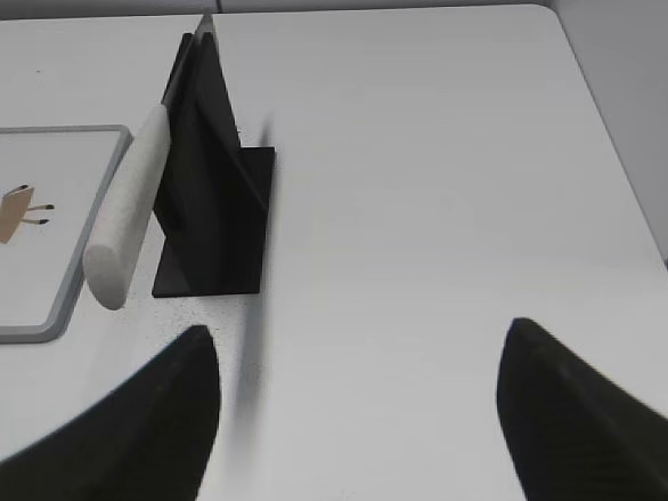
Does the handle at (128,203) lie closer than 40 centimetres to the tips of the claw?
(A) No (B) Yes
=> B
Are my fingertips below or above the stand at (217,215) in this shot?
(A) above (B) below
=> B
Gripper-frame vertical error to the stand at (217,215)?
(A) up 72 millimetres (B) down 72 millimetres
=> B
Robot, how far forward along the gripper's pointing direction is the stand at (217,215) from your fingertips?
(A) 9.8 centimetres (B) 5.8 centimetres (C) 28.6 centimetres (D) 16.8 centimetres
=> C
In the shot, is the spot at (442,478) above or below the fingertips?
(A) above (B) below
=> B
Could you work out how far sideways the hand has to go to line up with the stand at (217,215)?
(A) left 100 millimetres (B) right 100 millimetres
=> A
